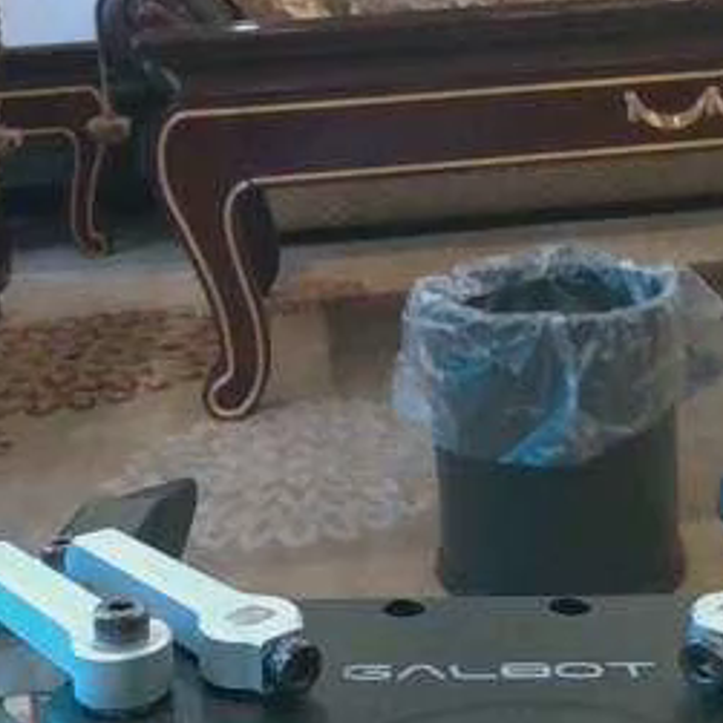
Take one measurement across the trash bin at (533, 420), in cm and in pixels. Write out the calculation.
True size: about 23.0 cm
Opposite edges: (400, 416), (676, 425)
Apparent size = sqrt((676 - 400)^2 + (425 - 416)^2) = 276 px
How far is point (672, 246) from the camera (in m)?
2.37
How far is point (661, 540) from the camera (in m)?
0.96
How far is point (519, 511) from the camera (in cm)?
89.3
